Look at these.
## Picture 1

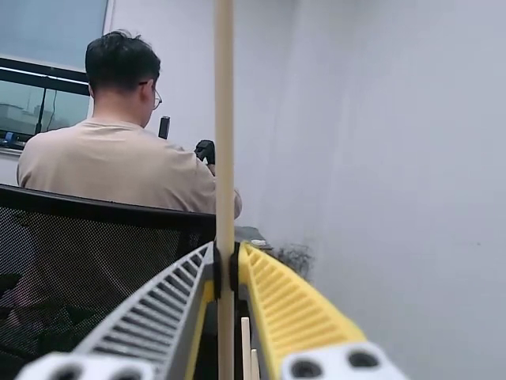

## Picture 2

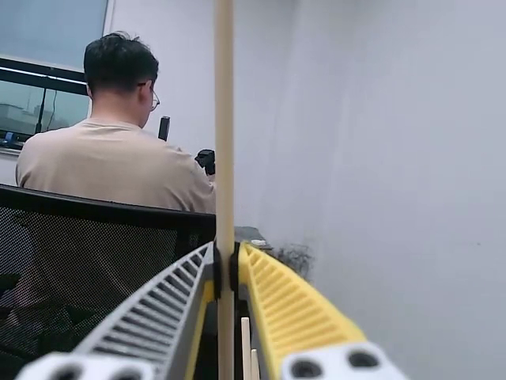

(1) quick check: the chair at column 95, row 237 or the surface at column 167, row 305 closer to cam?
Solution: the surface at column 167, row 305
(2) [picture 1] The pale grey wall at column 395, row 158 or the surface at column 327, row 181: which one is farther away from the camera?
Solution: the surface at column 327, row 181
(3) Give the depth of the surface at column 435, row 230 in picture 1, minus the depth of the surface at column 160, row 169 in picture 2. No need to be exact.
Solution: 25 cm
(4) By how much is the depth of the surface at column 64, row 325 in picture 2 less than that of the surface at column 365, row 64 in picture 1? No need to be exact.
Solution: 86 cm
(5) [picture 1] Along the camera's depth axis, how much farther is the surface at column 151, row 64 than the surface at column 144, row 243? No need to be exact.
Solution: 21 cm
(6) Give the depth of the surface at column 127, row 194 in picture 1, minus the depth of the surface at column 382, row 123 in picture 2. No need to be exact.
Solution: -58 cm
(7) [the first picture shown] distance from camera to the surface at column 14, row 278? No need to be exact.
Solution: 61 cm
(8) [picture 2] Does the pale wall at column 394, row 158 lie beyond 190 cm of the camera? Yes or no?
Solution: no
